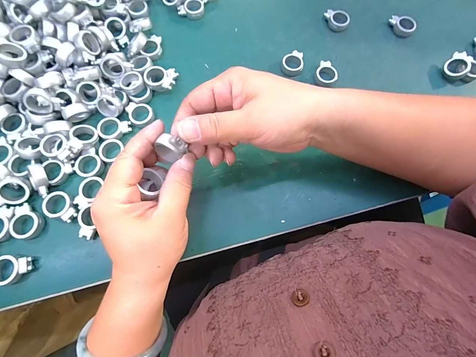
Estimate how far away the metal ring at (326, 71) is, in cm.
30.9
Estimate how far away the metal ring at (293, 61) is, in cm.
31.3
